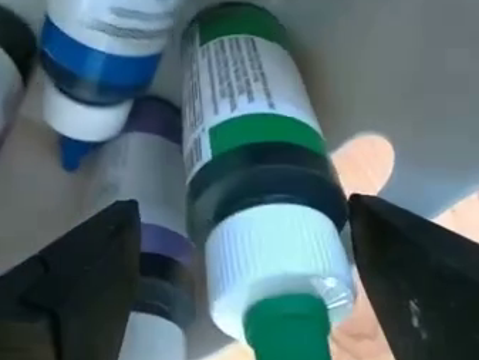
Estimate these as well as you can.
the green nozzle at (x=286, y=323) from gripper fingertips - 41mm
